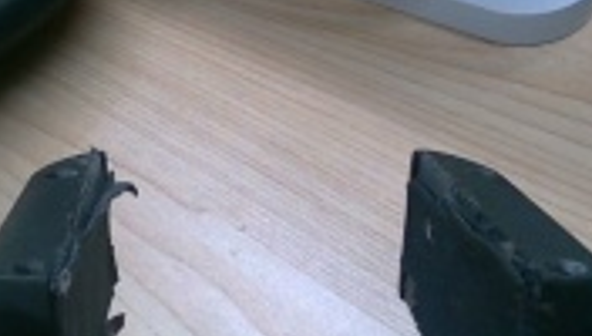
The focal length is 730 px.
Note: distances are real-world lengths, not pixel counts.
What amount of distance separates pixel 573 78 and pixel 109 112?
142 millimetres

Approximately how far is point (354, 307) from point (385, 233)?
0.023 meters

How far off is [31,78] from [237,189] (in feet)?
0.318

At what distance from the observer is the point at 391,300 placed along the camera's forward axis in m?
0.187

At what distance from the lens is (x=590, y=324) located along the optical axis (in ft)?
0.245

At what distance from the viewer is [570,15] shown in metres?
0.221

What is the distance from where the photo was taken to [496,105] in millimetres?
217

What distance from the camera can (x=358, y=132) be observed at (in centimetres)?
21.9

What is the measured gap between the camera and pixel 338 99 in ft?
0.747

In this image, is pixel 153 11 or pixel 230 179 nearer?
pixel 230 179

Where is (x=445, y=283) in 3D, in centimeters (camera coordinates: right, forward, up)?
(1.8, 9.2, -1.4)

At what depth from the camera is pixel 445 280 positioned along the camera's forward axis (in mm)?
92

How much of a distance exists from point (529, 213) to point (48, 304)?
0.053m

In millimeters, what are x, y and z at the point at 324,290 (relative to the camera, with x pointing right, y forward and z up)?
(7, 191, -32)

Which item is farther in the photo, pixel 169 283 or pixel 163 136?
pixel 163 136

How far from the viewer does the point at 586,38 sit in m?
0.226

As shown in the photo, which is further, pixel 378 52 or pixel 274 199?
pixel 378 52

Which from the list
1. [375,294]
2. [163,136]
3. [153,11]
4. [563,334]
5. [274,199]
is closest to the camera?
[563,334]

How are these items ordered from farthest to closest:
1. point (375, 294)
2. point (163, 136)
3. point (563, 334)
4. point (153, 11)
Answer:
point (153, 11) → point (163, 136) → point (375, 294) → point (563, 334)

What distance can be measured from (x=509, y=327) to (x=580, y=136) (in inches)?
5.64

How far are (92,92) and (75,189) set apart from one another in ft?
0.550

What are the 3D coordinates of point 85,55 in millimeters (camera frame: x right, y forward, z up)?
(-76, 258, 41)

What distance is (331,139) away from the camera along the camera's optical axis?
21.9cm
